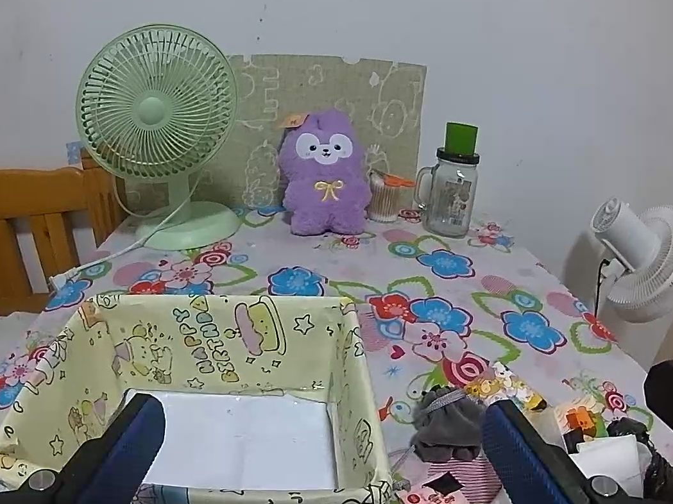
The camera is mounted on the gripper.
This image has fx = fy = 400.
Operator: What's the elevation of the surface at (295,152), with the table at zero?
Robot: approximately 0.122 m
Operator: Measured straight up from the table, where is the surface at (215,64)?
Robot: approximately 0.266 m
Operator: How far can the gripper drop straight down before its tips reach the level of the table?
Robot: approximately 0.147 m
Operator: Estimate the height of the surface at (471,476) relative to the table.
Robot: approximately 0.000 m
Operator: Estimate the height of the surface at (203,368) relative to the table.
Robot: approximately 0.043 m
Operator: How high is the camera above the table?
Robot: approximately 0.242 m
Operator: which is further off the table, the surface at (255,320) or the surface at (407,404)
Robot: the surface at (255,320)
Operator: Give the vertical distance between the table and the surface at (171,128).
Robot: approximately 0.186 m
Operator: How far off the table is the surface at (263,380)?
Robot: approximately 0.032 m
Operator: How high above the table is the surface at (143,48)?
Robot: approximately 0.297 m
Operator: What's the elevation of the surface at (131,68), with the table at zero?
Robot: approximately 0.272 m
